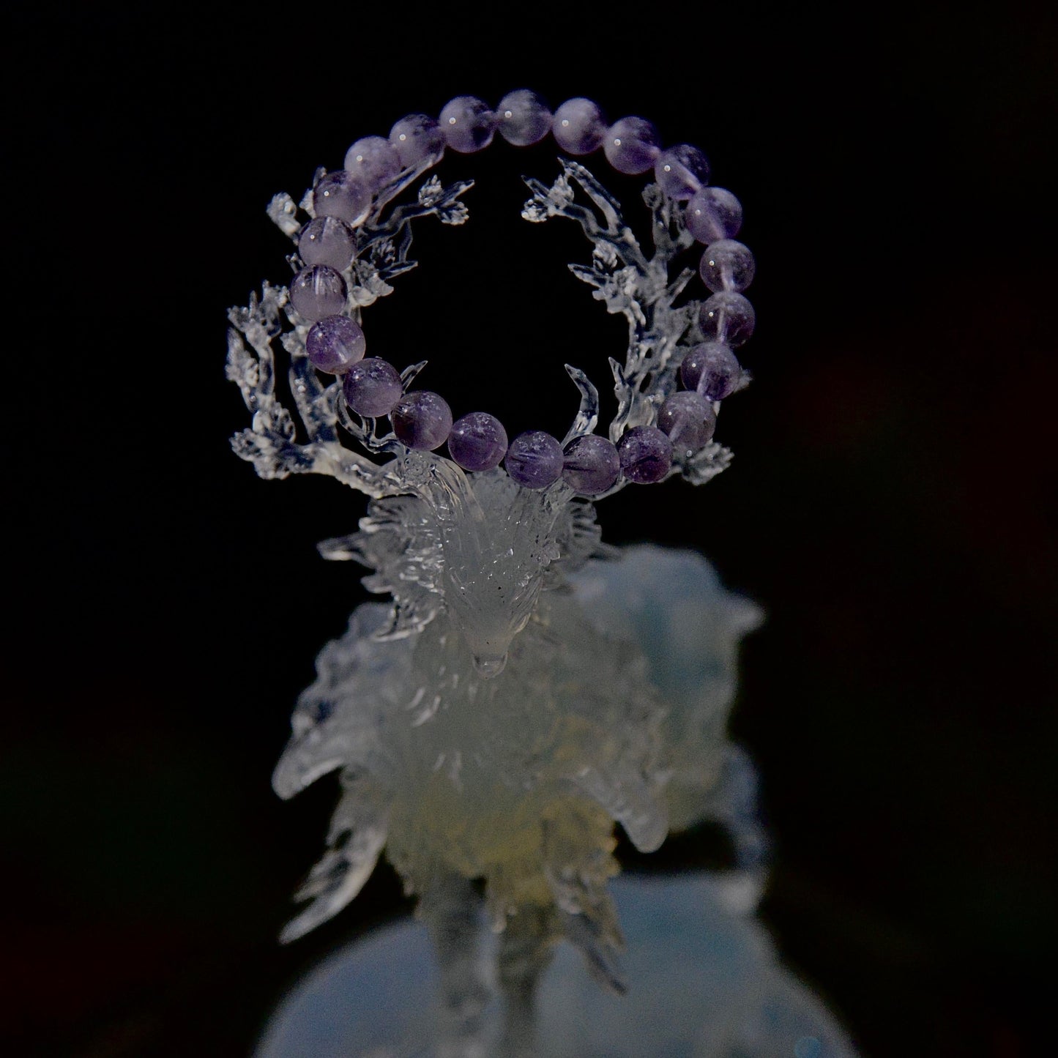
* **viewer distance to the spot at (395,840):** 30.1 cm
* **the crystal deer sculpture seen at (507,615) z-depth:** 27.7 cm
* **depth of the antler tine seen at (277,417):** 27.5 cm
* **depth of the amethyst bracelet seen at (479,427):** 26.4 cm
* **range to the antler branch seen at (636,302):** 28.0 cm
